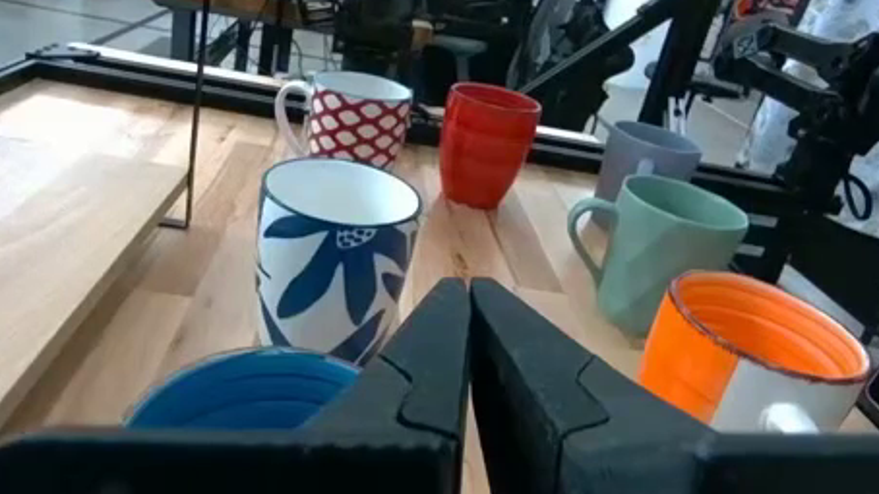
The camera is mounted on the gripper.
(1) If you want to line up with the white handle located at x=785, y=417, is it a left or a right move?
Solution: From what I can see, right.
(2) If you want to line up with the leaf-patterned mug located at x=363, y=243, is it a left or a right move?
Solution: From what I can see, left.
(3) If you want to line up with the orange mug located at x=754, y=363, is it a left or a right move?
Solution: From what I can see, right.
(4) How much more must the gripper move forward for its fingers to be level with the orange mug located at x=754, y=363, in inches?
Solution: 4.8 inches.
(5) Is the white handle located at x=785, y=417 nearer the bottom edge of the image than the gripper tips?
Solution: Yes.
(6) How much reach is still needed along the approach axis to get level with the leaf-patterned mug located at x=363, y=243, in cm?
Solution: The leaf-patterned mug located at x=363, y=243 is 17.6 centimetres ahead.
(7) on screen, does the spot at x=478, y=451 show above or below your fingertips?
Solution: The spot at x=478, y=451 appears below the fingertips in the picture.
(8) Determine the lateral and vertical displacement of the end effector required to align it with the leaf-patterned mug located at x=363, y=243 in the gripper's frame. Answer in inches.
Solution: Shift 1.4 inches to the left and 2.6 inches down.
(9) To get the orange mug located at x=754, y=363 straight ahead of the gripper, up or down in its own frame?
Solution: In gripper coordinates, the vertical direction toward the orange mug located at x=754, y=363 is down.
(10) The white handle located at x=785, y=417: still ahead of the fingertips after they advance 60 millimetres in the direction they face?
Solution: Yes
